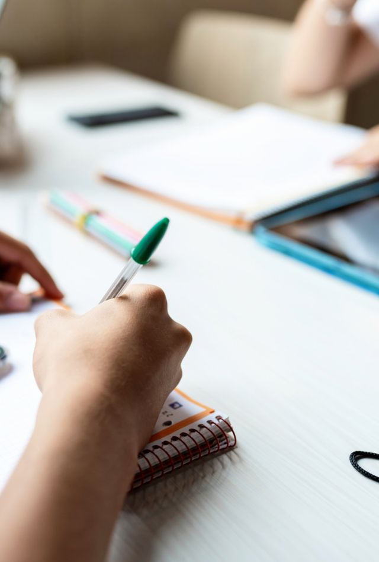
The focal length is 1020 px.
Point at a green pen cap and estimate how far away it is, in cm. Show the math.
Pixel: (150, 242)
Endpoints: (136, 261), (167, 218)
Apparent span = √((167 − 136)² + (261 − 218)²) = 53 px
True span ≈ 4.0 cm
Distance = focal length × true span ÷ apparent span = 1020 × 4.0 ÷ 53 = 77.0 cm
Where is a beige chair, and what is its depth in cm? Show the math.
Pixel: (241, 63)
Endpoints: (177, 37), (344, 106)
Apparent span = √((344 − 177)² + (106 − 37)²) = 181 px
True span ≈ 32.4 cm
Distance = focal length × true span ÷ apparent span = 1020 × 32.4 ÷ 181 = 182.6 cm
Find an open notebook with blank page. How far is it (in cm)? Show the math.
Pixel: (241, 163)
Endpoints: (104, 177), (360, 141)
Apparent span = √((360 − 104)² + (177 − 141)²) = 259 px
True span ≈ 30.0 cm
Distance = focal length × true span ÷ apparent span = 1020 × 30.0 ÷ 259 = 118.1 cm
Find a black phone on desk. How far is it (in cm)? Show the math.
Pixel: (122, 116)
Endpoints: (68, 120), (176, 111)
Apparent span = √((176 − 68)² + (120 − 111)²) = 108 px
True span ≈ 15.4 cm
Distance = focal length × true span ÷ apparent span = 1020 × 15.4 ÷ 108 = 145.4 cm
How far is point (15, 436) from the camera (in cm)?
74.0
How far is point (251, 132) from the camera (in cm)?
128.7
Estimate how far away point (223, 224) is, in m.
1.081
